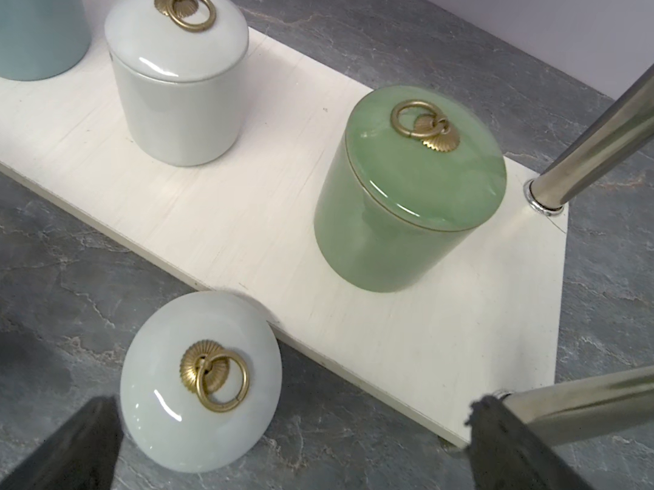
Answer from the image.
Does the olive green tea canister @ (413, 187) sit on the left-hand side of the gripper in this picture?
No.
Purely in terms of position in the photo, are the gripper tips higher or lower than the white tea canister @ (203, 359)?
Lower.
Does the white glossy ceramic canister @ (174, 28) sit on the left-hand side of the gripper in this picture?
Yes.
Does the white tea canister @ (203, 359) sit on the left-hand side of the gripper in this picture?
Yes.
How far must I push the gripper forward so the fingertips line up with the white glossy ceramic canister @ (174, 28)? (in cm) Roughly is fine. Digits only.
15
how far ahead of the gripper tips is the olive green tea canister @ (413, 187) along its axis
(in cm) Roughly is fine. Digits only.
10
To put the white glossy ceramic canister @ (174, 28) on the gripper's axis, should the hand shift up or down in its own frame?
up
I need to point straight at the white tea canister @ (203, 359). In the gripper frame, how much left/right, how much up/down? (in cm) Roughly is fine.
4 to the left, 6 down
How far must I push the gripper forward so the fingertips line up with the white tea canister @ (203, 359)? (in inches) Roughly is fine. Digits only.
3
